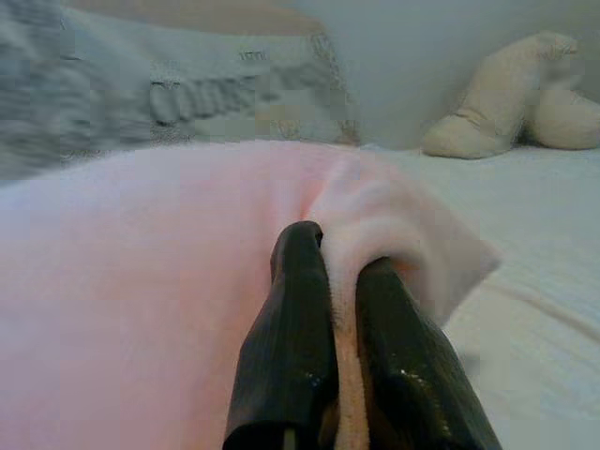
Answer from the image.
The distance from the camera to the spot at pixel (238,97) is 747mm.
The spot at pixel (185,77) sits 606mm from the camera.
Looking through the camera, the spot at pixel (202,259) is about 104mm away.
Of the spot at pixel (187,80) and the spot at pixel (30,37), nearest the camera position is the spot at pixel (30,37).
